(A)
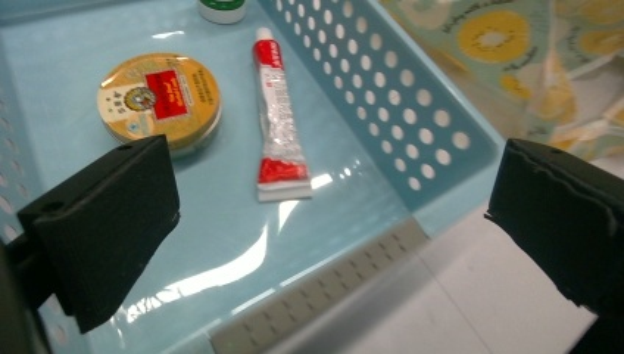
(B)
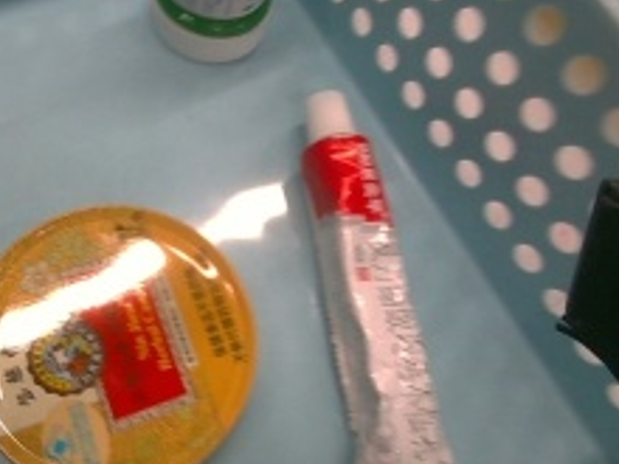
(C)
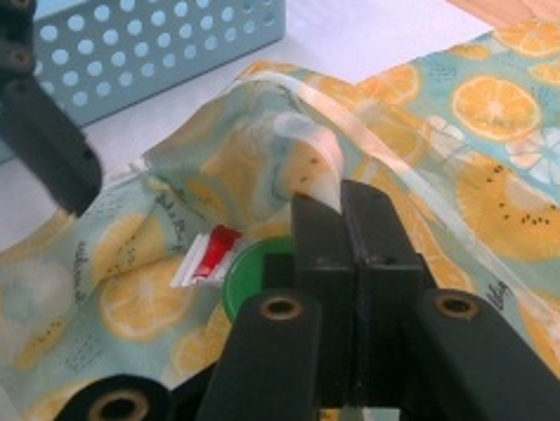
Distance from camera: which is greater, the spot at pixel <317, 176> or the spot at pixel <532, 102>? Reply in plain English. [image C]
The spot at pixel <532, 102> is further.
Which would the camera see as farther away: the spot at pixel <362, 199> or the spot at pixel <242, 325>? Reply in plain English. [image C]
The spot at pixel <362, 199>.
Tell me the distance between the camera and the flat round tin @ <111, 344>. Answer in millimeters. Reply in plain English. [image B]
It's about 138 millimeters away.
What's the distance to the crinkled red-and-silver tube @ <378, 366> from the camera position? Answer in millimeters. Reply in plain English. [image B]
Somewhere near 161 millimeters.
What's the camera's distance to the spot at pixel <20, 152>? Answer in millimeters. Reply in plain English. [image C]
Looks like 158 millimeters.
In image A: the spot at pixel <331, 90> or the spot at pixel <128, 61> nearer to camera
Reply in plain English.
That would be the spot at pixel <128, 61>.
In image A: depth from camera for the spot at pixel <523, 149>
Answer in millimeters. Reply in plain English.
Roughly 72 millimeters from the viewpoint.
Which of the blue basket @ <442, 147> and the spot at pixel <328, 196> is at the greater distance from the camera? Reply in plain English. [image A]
The spot at pixel <328, 196> is the farther one.
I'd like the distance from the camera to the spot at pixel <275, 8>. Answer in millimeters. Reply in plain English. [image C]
335 millimeters.
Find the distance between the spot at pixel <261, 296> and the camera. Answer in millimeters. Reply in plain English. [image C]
Estimated at 75 millimeters.
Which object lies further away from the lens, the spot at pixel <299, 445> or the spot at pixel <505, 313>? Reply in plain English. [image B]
The spot at pixel <505, 313> is the farther one.
